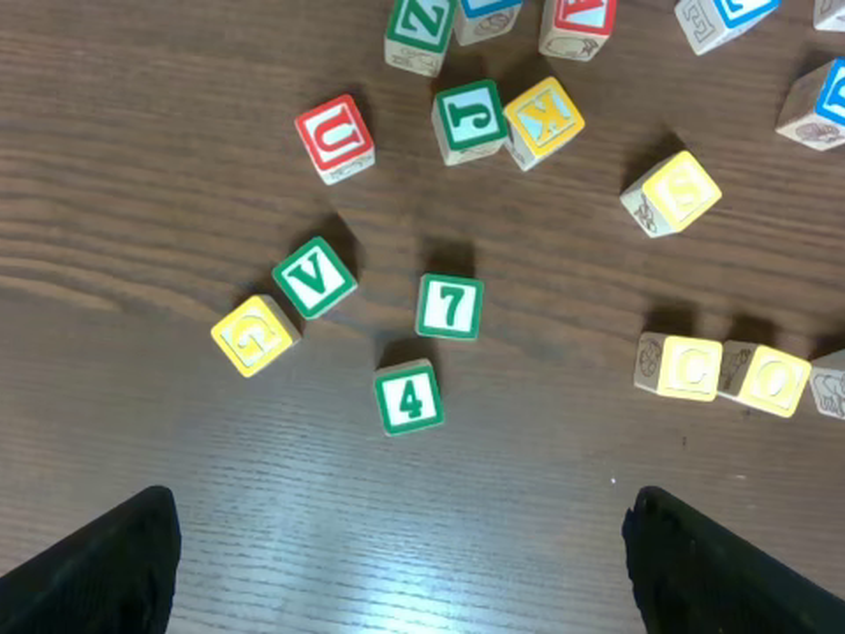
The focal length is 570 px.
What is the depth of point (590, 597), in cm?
31.7
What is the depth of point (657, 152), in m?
0.310
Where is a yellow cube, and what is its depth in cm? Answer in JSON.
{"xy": [256, 333], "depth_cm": 28.0}
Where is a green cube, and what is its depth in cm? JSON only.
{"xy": [314, 279], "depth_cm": 27.9}
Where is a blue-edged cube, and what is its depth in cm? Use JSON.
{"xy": [835, 103], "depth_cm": 28.0}
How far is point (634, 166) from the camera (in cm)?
31.0
